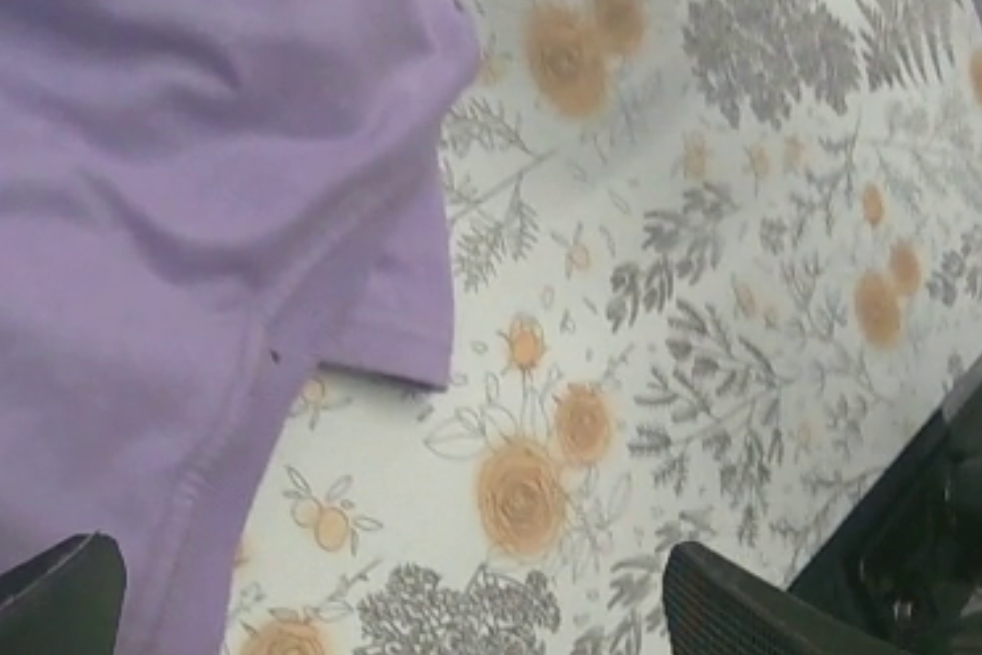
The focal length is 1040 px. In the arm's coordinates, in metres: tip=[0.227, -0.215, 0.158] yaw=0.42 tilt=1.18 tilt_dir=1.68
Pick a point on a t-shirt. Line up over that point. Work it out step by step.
T-shirt: at (6, 120)
Where the gripper would land: (55, 594)
Offset right in the picture ≈ -0.029 m
Offset up in the picture ≈ 0.108 m
Picture right, in the arm's axes = (cos(yaw), sin(yaw)) = (cos(0.42), sin(0.42)) = (0.913, 0.408)
Picture up, in the arm's axes = (-sin(yaw), cos(yaw)) = (-0.408, 0.913)
Move = offset right · picture right + offset up · picture up = -0.029 · (0.913, 0.408) + 0.108 · (-0.408, 0.913) = (-0.071, 0.087) m
New position = tip + move = (0.227, -0.215) + (-0.071, 0.087) = (0.156, -0.128) m
Distance to move = √((-0.071)² + 0.087²) = 0.112 m
Already lined up (within 0.02 m)? 0.112 ≥ 0.02, so no
